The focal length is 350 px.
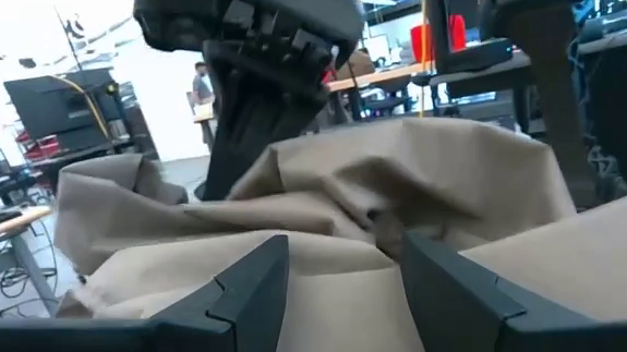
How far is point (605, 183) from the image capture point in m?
0.455

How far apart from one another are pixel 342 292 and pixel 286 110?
97 mm

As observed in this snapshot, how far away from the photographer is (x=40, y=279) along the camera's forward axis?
7.252 ft

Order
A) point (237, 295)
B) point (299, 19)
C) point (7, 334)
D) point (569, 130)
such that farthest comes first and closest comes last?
1. point (569, 130)
2. point (299, 19)
3. point (237, 295)
4. point (7, 334)

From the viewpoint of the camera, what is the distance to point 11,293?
2176 millimetres

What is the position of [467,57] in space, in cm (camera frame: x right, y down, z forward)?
(39.6, -30.6, 91.0)

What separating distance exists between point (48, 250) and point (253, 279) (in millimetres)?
2892

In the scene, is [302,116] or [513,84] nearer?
[302,116]

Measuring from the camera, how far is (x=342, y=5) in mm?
131

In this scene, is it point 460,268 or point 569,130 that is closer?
point 460,268

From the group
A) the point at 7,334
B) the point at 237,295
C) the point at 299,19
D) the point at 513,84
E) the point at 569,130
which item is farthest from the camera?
the point at 513,84

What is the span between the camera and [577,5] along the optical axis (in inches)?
14.81

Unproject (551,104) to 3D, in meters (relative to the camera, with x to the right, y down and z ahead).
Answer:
(0.287, -0.087, 0.422)

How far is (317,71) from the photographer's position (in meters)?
0.159

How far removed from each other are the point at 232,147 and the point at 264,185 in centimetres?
3.8

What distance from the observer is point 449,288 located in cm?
7.5

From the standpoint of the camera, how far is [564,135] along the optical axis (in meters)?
0.433

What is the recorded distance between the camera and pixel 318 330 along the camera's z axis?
99 millimetres

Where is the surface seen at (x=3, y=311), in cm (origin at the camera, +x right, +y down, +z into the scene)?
(-186.5, 81.5, 210.6)

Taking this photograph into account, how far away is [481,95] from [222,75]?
3.194 feet

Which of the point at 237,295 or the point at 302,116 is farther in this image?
the point at 302,116

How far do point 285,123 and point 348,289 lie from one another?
0.094 metres
